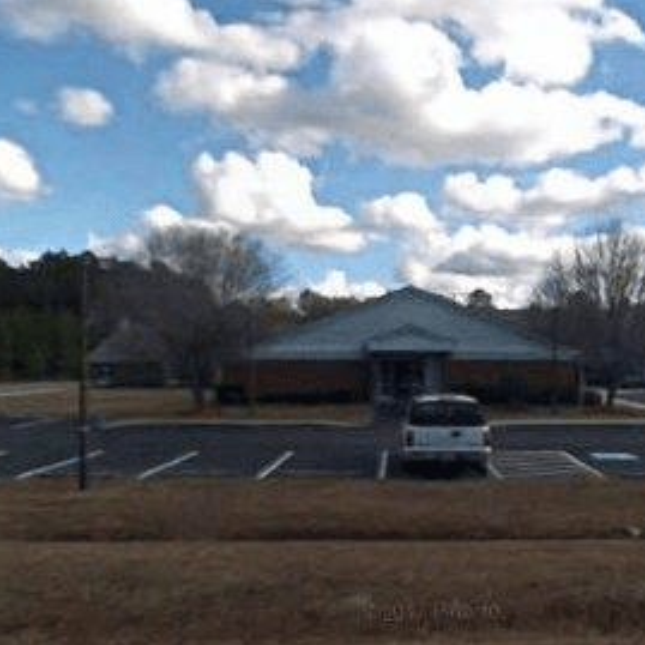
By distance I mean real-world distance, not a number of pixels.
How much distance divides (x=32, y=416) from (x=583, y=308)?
25797 mm

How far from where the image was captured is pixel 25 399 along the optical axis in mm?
52026

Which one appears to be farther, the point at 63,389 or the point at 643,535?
the point at 63,389

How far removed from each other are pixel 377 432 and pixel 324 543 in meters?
17.5

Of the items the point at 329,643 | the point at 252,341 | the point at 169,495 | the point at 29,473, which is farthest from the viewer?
the point at 252,341

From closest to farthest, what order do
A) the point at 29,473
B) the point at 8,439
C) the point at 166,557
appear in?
the point at 166,557, the point at 29,473, the point at 8,439

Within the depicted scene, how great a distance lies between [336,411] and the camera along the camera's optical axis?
36.2 meters

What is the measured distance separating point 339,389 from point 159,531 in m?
28.5

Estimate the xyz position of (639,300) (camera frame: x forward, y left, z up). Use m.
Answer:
(40.86, -16.00, 1.02)

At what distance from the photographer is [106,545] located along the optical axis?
9893 millimetres

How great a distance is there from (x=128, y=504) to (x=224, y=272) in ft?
91.9

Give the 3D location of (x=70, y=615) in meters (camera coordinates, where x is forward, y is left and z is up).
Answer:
(7.30, 2.14, -2.54)

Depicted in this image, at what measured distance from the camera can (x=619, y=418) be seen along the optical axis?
107 feet

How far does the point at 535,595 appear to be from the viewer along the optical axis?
7.08 metres

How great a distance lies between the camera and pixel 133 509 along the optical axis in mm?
11979

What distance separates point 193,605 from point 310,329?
109 feet

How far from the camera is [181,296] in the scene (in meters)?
37.1

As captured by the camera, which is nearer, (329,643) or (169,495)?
(329,643)

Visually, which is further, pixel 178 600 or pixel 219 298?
pixel 219 298

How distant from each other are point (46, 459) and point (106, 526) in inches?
401

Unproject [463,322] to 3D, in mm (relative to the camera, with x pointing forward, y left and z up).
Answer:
(39988, -6918, -94)

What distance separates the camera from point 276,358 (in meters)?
39.6

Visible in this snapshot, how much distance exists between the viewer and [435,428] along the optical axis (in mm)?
16179
